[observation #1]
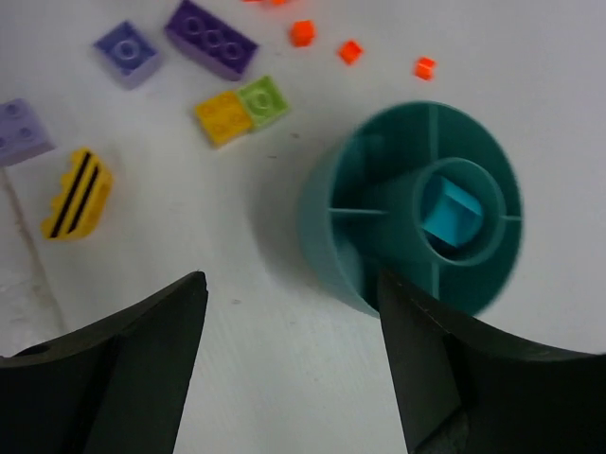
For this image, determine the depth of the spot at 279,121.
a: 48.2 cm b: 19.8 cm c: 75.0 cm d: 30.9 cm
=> d
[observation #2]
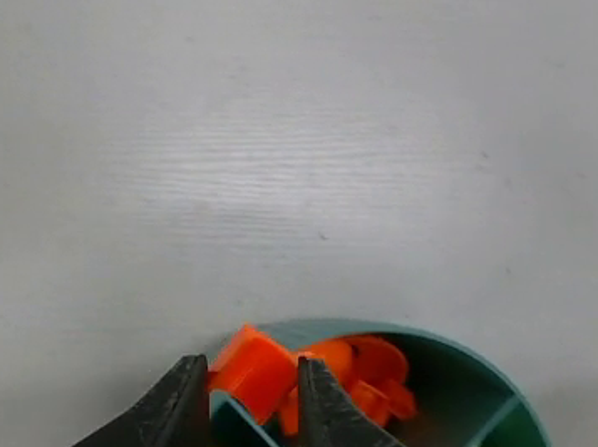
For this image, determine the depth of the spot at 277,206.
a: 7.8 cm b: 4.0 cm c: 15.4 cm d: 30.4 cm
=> d
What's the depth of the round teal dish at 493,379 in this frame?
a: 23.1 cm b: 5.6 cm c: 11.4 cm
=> a
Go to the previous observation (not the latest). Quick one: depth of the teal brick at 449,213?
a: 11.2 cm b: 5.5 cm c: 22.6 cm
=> c
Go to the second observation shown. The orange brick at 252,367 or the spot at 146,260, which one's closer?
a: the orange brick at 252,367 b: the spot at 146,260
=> a
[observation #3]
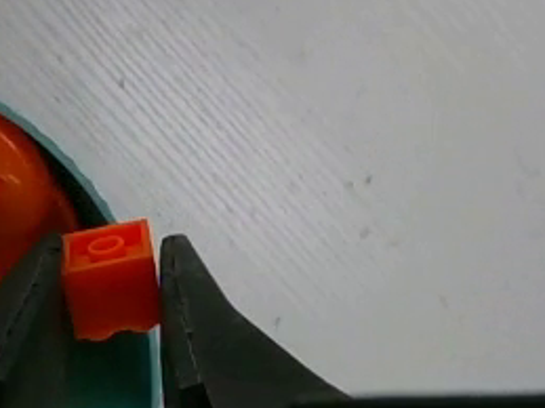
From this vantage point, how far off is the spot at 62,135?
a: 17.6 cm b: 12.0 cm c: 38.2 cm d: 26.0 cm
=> d
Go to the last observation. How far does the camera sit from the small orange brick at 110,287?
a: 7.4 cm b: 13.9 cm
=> b
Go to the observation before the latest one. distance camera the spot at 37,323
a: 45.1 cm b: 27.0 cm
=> b
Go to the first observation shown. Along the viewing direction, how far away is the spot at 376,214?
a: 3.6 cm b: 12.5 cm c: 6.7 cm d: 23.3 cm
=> d
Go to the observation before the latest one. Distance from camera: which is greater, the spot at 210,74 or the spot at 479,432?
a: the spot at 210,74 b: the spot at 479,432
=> a
